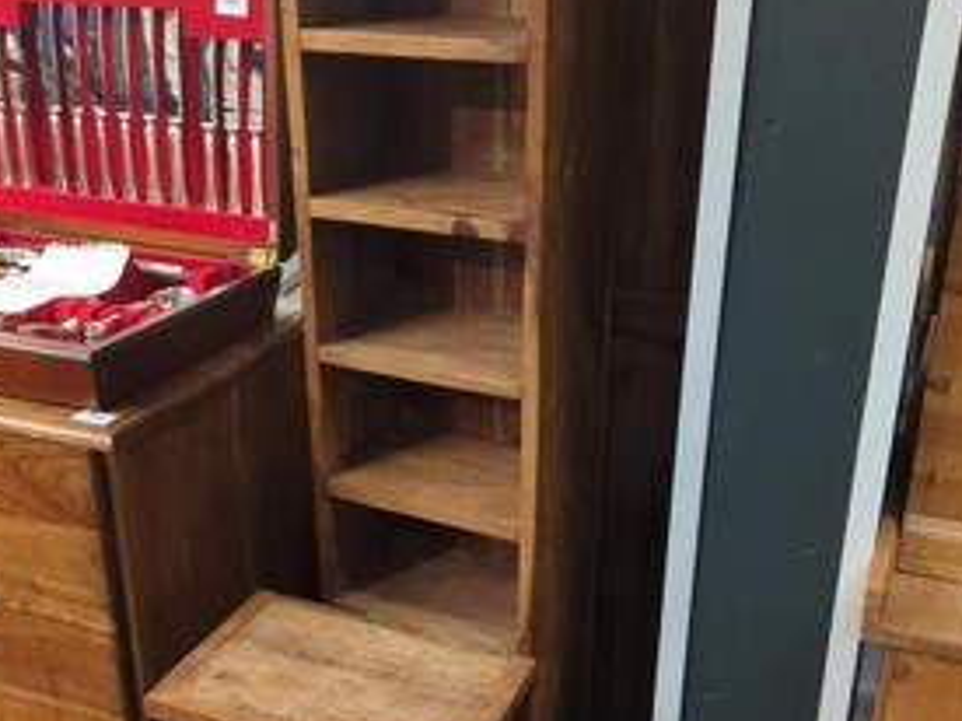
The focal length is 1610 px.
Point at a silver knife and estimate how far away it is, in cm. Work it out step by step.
Position in the image: (152, 106)
Endpoints: (148, 12), (155, 204)
Size in pixels = sqrt((155 - 148)**2 + (204 - 12)**2) = 192 px
Real size ~ 20.8 cm
Depth = focal length * real size / size in pixels = 1610 * 20.8 / 192 = 174.4 cm
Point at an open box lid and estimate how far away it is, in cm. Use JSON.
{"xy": [113, 89], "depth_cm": 175.7}
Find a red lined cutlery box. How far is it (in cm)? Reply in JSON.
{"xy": [78, 180], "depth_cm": 182.0}
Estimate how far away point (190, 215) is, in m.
1.752
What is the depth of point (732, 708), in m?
1.599
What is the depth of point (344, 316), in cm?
165.9
